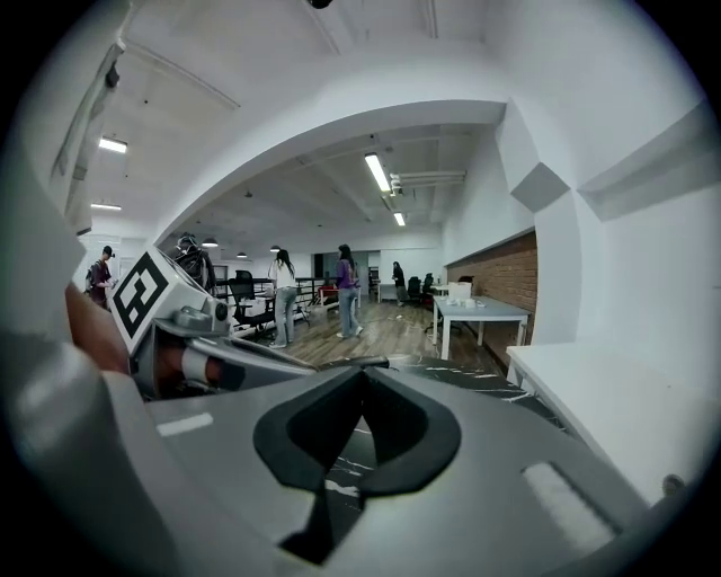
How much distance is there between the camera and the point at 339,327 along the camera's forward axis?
11.102 feet

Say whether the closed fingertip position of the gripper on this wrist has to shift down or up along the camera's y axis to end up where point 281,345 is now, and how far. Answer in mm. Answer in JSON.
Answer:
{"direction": "down", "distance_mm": 866}

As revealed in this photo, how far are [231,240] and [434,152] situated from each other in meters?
6.960

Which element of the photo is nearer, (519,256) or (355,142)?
(519,256)

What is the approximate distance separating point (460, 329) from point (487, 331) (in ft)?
2.766

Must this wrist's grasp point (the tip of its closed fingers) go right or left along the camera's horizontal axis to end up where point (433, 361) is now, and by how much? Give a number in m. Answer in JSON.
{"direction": "right", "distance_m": 0.281}

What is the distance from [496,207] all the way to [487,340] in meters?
1.753

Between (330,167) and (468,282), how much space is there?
3.309 m

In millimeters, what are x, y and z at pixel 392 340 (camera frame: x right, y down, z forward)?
(449, 929, 2666)

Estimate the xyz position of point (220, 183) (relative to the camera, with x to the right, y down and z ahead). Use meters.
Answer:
(-1.627, -1.136, 1.376)

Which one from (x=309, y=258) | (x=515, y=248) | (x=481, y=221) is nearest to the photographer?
(x=515, y=248)

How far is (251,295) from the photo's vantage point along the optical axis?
2.467 metres

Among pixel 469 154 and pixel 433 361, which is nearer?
pixel 433 361

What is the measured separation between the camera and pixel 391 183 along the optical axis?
286.1 cm

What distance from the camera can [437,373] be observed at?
526 millimetres

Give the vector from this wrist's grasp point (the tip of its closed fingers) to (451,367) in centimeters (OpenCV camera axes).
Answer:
(32.8, 26.0, 44.7)

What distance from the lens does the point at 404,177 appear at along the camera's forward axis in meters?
2.636

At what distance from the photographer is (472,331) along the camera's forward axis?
9.013 feet

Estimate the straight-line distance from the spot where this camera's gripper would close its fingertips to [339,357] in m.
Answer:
2.187

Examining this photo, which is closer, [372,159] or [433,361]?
[433,361]

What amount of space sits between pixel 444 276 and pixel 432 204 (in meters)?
2.388

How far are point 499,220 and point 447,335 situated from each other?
4.286 ft

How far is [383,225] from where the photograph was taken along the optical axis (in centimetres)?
541.8

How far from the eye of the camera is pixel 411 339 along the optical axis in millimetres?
2665

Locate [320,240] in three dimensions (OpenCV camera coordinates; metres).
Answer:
(-1.525, -1.493, 5.560)

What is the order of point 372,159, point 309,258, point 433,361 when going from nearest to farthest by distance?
1. point 433,361
2. point 372,159
3. point 309,258

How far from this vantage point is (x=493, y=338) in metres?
1.815
